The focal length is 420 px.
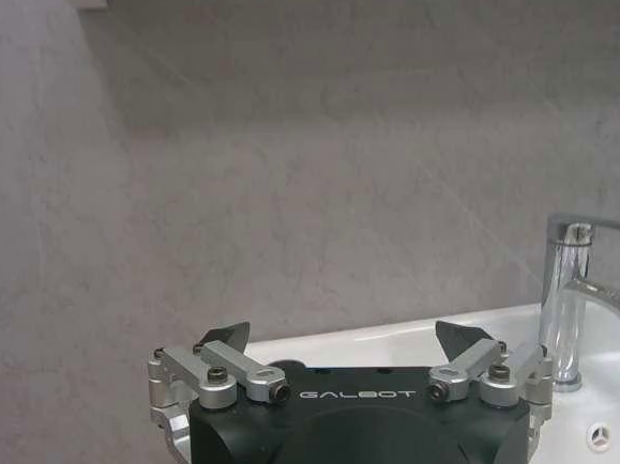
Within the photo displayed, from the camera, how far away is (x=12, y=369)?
0.471 m

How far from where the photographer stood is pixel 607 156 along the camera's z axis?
19.89 inches

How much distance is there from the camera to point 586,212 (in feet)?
1.684

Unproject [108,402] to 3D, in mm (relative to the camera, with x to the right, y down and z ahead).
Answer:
(-228, 195, 486)

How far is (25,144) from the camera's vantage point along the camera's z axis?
438mm

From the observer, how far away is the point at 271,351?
474 mm

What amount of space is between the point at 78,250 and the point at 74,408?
0.602 ft

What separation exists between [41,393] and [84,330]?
0.089 metres

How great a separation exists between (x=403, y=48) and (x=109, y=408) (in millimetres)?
521

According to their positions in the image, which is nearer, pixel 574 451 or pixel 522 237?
pixel 574 451

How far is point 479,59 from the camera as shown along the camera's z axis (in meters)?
0.469

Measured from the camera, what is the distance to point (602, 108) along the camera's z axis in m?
0.495

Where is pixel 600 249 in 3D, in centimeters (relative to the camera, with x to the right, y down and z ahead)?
(36.9, 2.3, 52.4)

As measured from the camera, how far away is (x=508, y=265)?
0.513 metres

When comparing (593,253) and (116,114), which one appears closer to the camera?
(116,114)

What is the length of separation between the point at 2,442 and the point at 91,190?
305 millimetres

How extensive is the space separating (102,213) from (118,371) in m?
0.180

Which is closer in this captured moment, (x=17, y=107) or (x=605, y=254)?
(x=17, y=107)

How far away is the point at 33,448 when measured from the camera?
488 millimetres

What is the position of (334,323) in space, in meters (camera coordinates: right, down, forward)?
(0.030, 0.108, 0.498)

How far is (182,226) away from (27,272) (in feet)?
0.559
